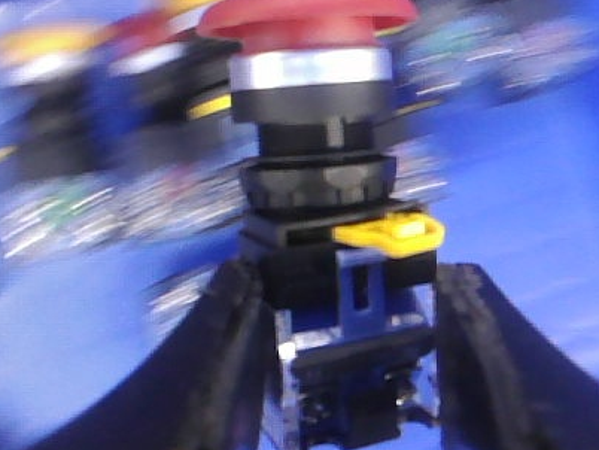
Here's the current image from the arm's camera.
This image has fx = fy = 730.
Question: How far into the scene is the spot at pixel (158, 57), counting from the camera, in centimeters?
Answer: 24.4 centimetres.

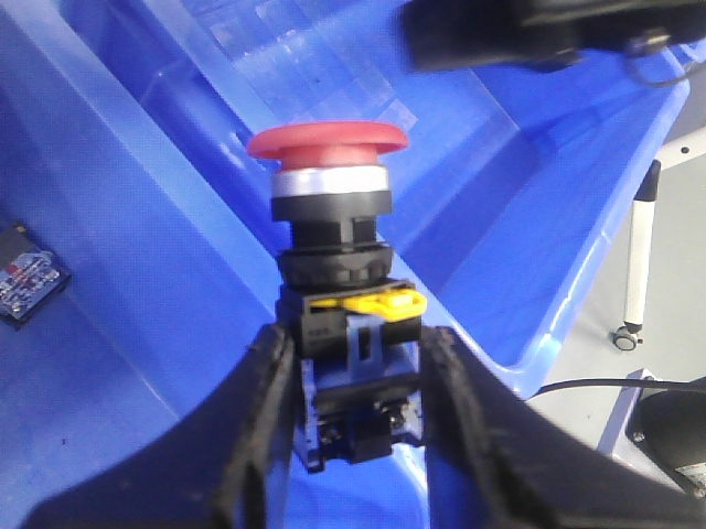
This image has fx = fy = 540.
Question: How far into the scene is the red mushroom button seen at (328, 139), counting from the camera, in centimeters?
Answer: 11.0 centimetres.

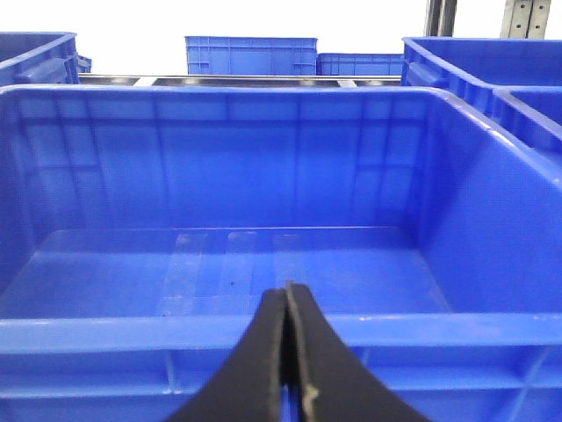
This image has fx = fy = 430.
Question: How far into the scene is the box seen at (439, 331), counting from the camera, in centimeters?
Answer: 15.2 centimetres.

